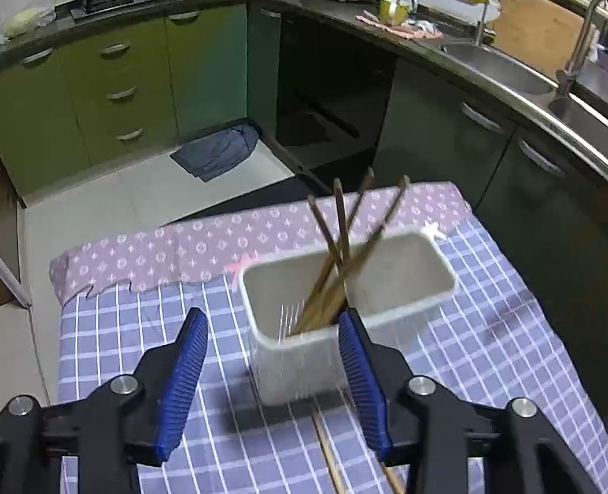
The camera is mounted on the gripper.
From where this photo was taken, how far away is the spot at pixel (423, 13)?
approx. 1.22 meters
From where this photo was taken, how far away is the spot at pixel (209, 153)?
approx. 1.74 meters
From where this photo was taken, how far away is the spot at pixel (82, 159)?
approx. 1.43 meters
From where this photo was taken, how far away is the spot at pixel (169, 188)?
approx. 1.58 meters
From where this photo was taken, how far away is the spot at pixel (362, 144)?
approx. 1.23 meters
